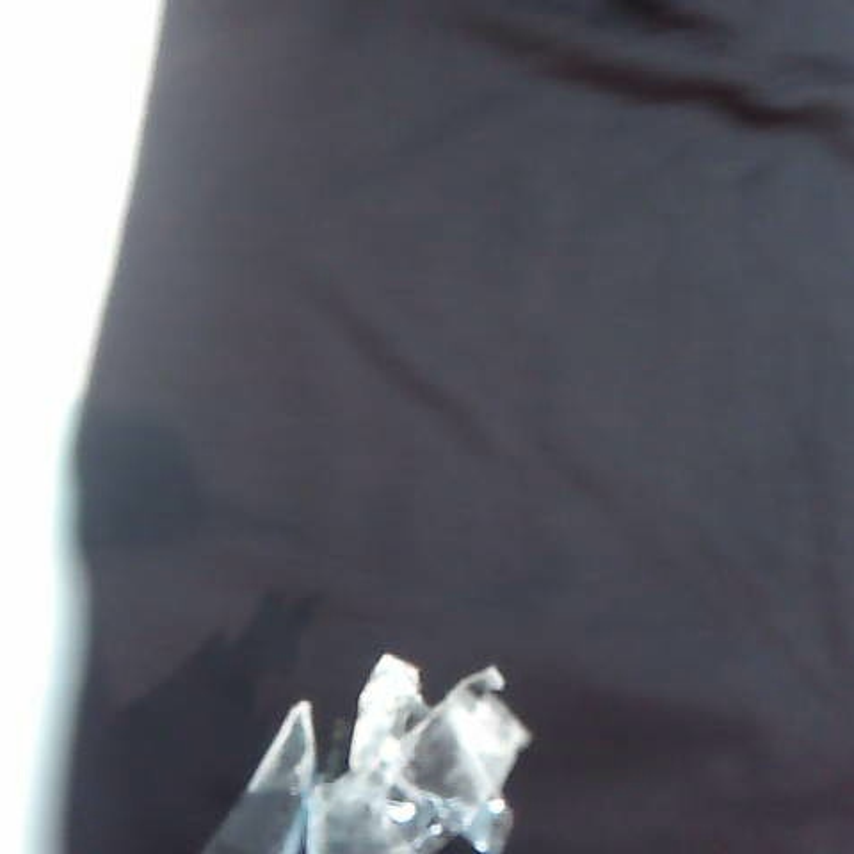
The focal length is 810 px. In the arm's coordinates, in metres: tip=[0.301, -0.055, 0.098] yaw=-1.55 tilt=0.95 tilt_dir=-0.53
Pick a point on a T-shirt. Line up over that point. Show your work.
T-shirt: pixel (527, 394)
Spot straight below the gripper: (113, 708)
Gap right in the image ≈ 0.107 m
Gap up in the image ≈ 0.083 m
Image right, in the arm's axes = (cos(yaw), sin(yaw)) = (cos(-1.55), sin(-1.55)) = (0.021, -1.000)
Image up, in the arm's axes = (-sin(yaw), cos(yaw)) = (1.000, 0.021)
Move = gap right × image right + gap up × image up = 0.107 × (0.021, -1.000) + 0.083 × (1.000, 0.021) = (0.085, -0.105) m
New position = tip + move = (0.301, -0.055) + (0.085, -0.105) = (0.386, -0.160) m
Length of the move = √(0.085² + (-0.105)²) = 0.135 m
Lined up to begin with (within 0.02 m)? 0.135 ≥ 0.02, so no
